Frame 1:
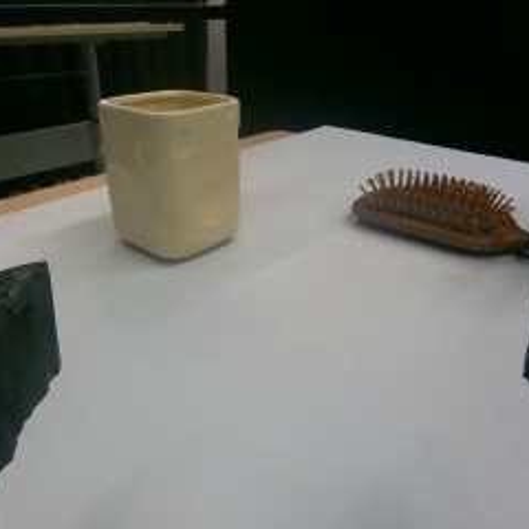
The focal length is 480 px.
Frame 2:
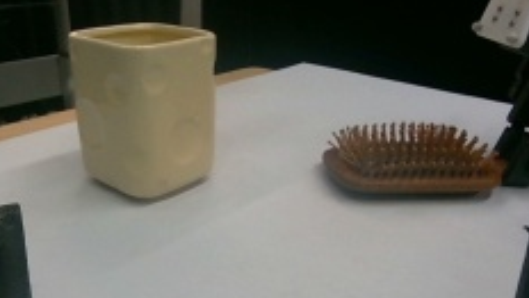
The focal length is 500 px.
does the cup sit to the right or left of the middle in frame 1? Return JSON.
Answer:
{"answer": "left"}
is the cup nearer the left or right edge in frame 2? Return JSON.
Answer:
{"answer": "left"}
